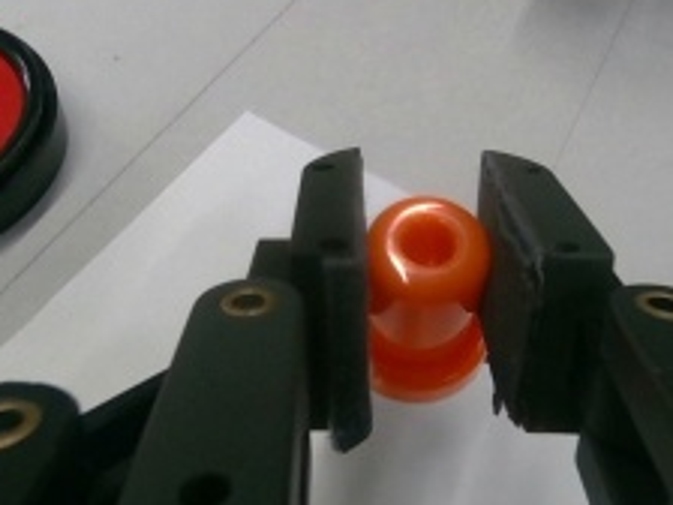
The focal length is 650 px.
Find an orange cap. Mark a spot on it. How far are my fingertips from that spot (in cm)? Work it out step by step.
Where the fingertips would meet: at (404, 242), depth ≈ 10.8 cm
Orange cap: at (425, 238), depth ≈ 9.5 cm
Ahead = object depth - fingertip depth = 9.5 - 10.8 = -1.3 cm
Right of the fingertips ≈ 0.2 cm
Down from the fingertips ≈ 0.0 cm
Straight-line distance = √(ahead² + right² + down²) = √((-1.3)² + 0.2² + 0.0²) = 1.3 cm
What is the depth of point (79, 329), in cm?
13.3
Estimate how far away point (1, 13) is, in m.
0.18
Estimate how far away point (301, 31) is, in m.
0.19
